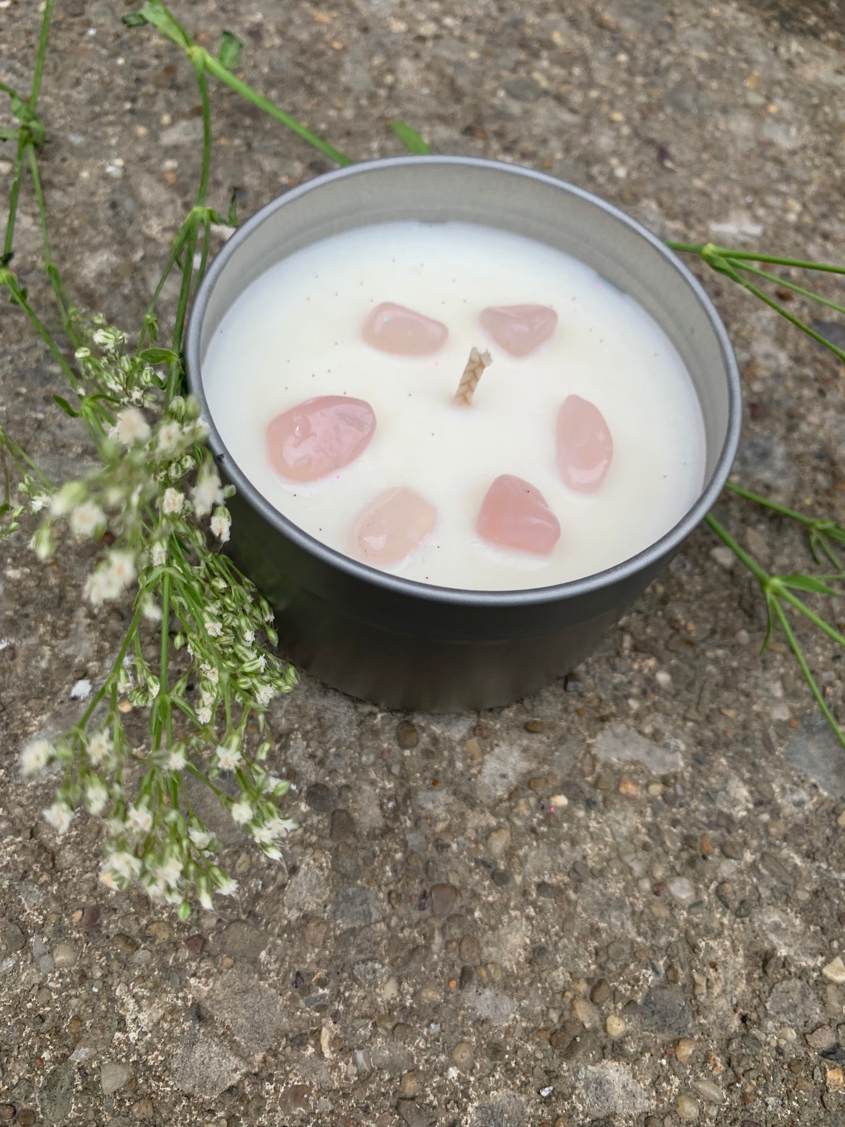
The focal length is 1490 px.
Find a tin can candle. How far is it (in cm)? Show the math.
Location: (445, 442)
Edges: (400, 162), (517, 694)
Size in pixels = √((517 − 400)² + (694 − 162)²) = 545 px
Real size ≈ 7.9 cm
Distance = focal length × real size ÷ size in pixels = 1490 × 7.9 ÷ 545 = 21.6 cm
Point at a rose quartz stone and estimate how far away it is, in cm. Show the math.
Location: (319, 436)
Edges: (271, 459), (374, 412)
Size in pixels = √((374 − 271)² + (459 − 412)²) = 113 px
Real size ≈ 1.6 cm
Distance = focal length × real size ÷ size in pixels = 1490 × 1.6 ÷ 113 = 21.1 cm
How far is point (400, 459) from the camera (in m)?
0.21
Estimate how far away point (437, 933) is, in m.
0.22
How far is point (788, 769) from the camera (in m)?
0.24
